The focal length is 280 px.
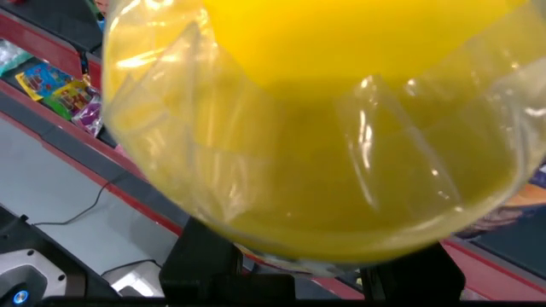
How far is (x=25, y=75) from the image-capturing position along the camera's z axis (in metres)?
0.845

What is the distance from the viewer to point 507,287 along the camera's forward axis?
0.251 metres

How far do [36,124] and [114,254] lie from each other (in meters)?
0.702

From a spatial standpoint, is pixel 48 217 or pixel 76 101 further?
pixel 48 217

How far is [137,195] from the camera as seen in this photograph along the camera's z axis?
3.626 feet

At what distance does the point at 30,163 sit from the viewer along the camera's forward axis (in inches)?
48.58

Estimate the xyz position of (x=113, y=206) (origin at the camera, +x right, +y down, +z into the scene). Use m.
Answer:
(-0.653, 0.212, 1.151)

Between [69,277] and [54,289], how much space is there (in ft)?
0.060

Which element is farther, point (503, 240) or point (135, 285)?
point (135, 285)

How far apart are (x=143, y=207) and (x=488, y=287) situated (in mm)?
1090

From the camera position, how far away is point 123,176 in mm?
1138

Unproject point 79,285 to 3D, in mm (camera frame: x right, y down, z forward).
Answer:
(-244, 165, 356)

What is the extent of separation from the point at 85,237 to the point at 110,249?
117 millimetres

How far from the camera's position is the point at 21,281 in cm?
36.8

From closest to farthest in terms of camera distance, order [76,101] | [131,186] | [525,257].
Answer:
[525,257], [76,101], [131,186]

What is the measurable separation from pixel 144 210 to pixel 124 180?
154mm

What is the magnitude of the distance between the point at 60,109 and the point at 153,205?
1.506ft

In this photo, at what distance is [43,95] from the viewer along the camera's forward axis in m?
0.833

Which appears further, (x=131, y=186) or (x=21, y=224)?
(x=131, y=186)

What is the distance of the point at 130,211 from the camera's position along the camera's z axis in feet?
3.750

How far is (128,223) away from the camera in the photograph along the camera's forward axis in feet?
3.691

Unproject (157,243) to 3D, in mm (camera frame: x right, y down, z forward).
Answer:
(-446, 343, 1092)

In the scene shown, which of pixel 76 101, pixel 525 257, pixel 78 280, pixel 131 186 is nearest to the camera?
pixel 525 257
